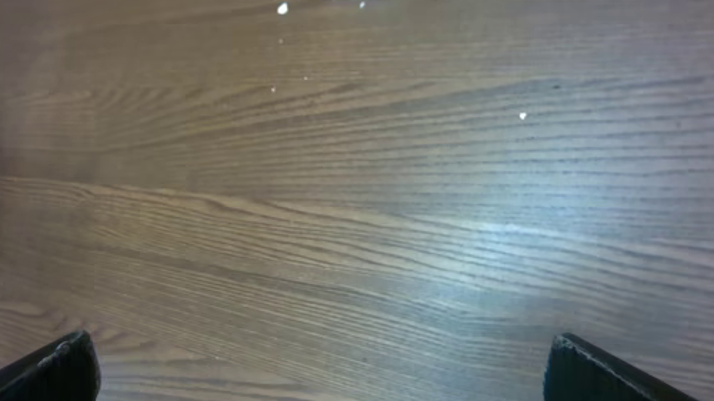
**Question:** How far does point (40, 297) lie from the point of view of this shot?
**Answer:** Close to 0.557 metres.

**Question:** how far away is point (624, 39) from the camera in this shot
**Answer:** The depth is 0.367 metres.

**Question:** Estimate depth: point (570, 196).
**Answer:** About 0.367 metres.

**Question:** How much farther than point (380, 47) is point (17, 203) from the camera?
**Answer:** 0.160 metres.

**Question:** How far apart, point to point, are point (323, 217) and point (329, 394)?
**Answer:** That's roughly 0.157 metres.

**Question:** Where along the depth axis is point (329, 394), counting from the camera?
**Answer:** Approximately 0.413 metres.

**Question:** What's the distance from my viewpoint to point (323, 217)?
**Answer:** 0.435 metres, roughly.

